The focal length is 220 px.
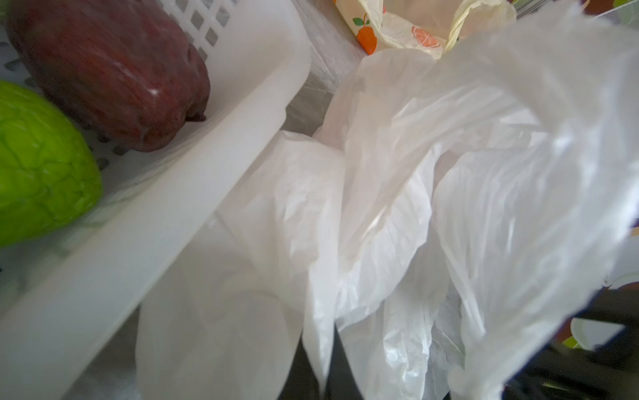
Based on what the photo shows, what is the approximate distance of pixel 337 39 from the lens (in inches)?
14.09

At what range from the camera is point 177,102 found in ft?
0.355

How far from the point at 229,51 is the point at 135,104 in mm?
65

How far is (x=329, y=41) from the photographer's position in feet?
1.120

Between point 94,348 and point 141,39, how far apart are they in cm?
11.1

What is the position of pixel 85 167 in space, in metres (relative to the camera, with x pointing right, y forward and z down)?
(-0.096, 0.092, -0.012)

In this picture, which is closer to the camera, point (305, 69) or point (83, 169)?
point (83, 169)

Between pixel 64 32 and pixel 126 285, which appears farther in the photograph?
pixel 64 32

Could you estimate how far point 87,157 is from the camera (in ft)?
0.308

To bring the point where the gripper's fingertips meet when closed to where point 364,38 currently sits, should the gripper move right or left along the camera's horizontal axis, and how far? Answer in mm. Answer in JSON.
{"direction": "right", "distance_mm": 82}

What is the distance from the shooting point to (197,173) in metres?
0.071

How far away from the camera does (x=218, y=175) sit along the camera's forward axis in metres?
0.076

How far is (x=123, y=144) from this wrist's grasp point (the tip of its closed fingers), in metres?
0.127

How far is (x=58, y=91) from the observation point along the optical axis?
92mm

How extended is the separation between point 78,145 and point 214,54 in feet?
0.288

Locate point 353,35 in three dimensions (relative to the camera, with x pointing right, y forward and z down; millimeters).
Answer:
(63, 398, -270)

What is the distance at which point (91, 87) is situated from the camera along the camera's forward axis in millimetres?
91

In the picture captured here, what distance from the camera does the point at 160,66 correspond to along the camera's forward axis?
0.331 ft

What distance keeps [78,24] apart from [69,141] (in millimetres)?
42

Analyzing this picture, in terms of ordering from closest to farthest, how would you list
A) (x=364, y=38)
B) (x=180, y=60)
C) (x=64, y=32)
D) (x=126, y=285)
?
(x=126, y=285)
(x=64, y=32)
(x=180, y=60)
(x=364, y=38)

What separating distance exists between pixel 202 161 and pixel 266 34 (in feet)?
0.299

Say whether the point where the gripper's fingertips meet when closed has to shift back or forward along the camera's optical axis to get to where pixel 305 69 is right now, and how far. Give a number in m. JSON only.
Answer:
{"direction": "forward", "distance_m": 0.023}

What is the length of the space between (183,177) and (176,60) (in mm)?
73

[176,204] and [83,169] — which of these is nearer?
[176,204]

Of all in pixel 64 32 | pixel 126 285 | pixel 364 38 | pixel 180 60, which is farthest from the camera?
pixel 364 38

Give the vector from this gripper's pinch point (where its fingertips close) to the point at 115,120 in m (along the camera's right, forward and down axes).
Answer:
(-0.091, 0.006, -0.083)

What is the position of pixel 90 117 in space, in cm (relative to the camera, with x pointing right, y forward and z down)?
(-10.2, 10.0, -3.4)
